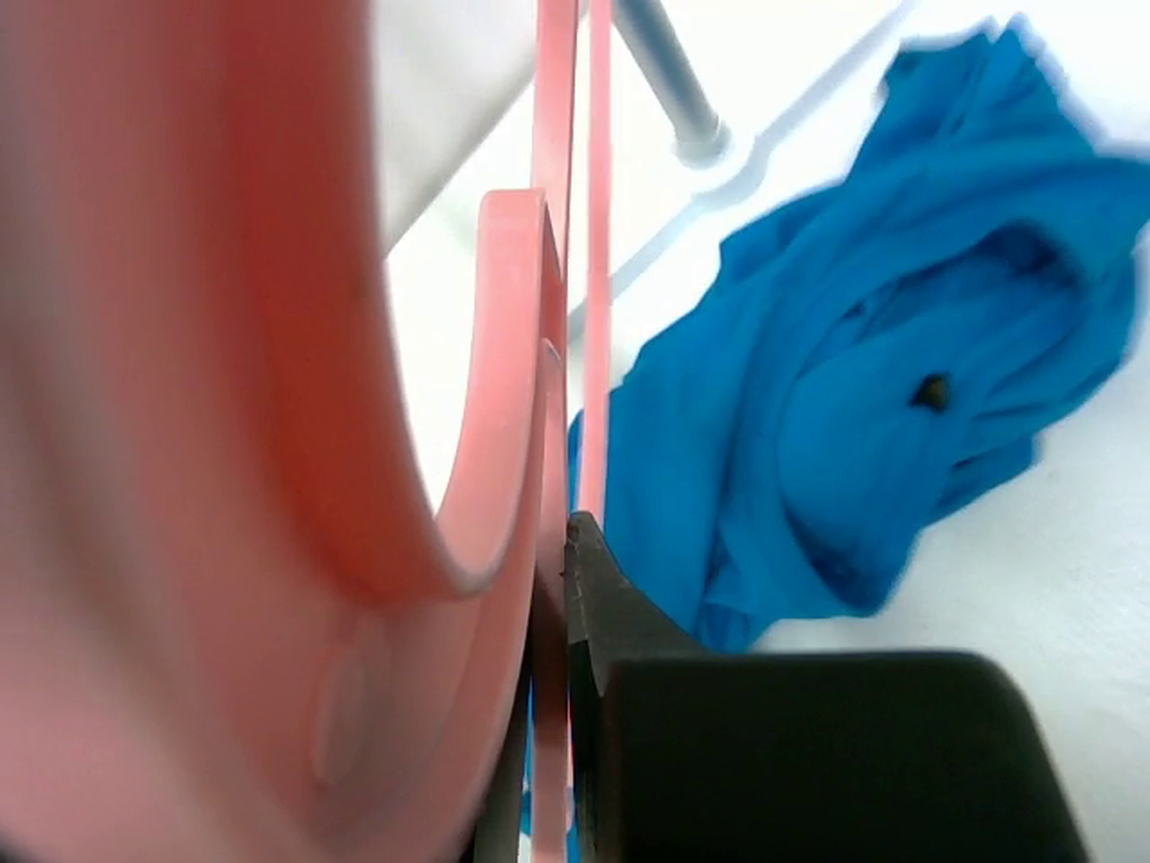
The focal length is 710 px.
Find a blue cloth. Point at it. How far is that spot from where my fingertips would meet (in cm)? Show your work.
Where the fingertips would meet: at (553, 528), depth ~ 14.9 cm
Blue cloth: at (960, 274), depth ~ 32.2 cm
Ahead = object depth - fingertip depth = 32.2 - 14.9 = 17.3 cm
Right of the fingertips ~ 18.0 cm
Down from the fingertips ~ -9.4 cm
Straight-line distance = sqrt(ahead**2 + right**2 + down**2) = sqrt(17.3**2 + 18.0**2 + (-9.4)**2) = 26.7 cm
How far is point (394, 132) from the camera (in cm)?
52.5
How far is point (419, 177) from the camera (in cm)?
56.0
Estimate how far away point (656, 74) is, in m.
0.347
